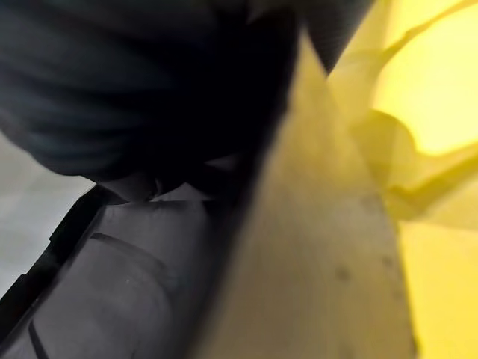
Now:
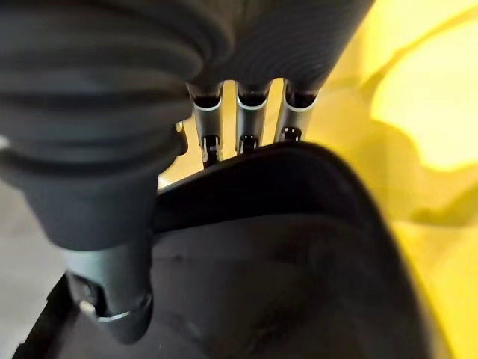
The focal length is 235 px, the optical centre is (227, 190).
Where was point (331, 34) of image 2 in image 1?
on the gripper
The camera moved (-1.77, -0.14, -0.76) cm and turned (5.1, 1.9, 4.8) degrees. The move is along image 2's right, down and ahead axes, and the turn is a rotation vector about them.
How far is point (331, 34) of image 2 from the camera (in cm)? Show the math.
Match in image 1: it moves with the camera, so can't triangulate
Estimated depth ≈ 7.1 cm
